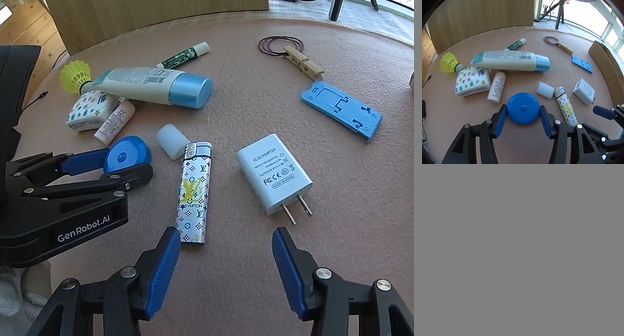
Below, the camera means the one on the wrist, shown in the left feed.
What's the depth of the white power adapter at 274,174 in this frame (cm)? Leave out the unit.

13.1

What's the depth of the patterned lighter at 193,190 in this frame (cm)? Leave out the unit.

15.5

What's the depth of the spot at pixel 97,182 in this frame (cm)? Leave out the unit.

12.4

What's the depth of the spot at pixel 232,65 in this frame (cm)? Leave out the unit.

22.6

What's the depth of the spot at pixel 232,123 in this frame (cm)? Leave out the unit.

18.6

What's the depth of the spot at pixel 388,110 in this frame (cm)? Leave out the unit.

14.8

